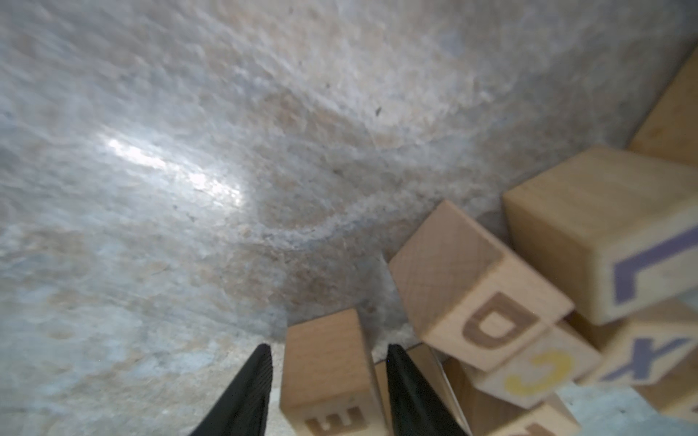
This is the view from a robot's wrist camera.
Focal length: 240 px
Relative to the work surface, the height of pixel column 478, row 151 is 0.0 cm.
